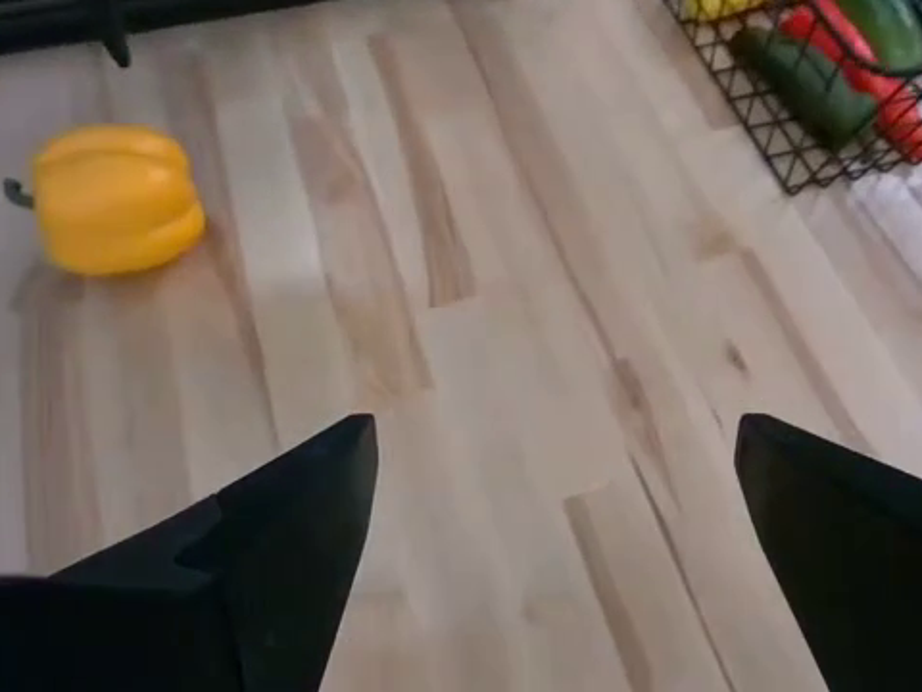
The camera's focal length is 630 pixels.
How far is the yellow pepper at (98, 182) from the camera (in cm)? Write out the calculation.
Actual size ≈ 7.6 cm
Endpoints: (83, 127), (124, 271)
Apparent size = √((124 − 83)² + (271 − 127)²) = 150 px
Distance from the camera = focal length × actual size / apparent size = 630 × 7.6 / 150 = 31.9 cm
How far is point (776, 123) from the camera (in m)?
0.448
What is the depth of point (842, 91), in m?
0.419
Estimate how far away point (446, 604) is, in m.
0.299
